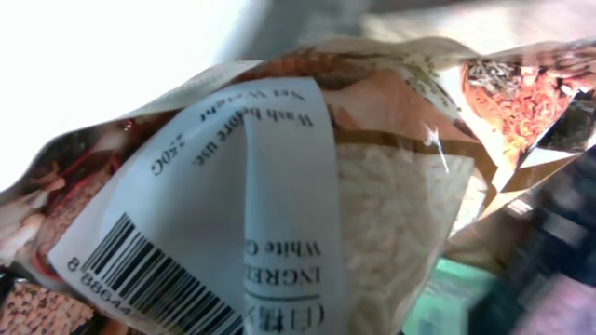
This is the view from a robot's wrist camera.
The point at (562, 260) appears at a camera distance of 19.9cm.
Seen from the camera, the point at (78, 47) lies at a depth of 23.2cm.
As the crow flies, the point at (78, 47) to the point at (562, 260) is 38.0cm.
For the point at (138, 271) versus the point at (547, 306), closer to the camera is the point at (138, 271).
The point at (564, 260) lies at roughly 19.8cm from the camera.
The point at (564, 260) lies at a distance from the point at (138, 271) of about 25.2cm.
